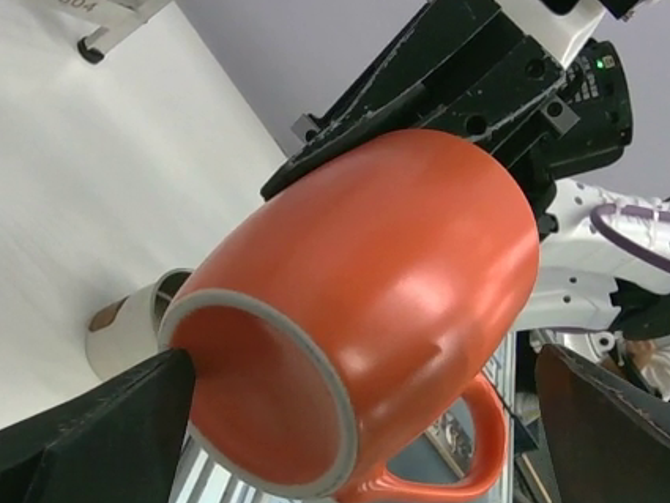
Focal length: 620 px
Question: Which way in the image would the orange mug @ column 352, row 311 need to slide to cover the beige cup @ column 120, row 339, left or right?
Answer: Left.

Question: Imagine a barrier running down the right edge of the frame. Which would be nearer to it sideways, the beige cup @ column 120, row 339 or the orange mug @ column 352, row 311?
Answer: The orange mug.

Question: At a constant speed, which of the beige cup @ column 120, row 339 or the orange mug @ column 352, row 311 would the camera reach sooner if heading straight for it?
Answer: The orange mug.

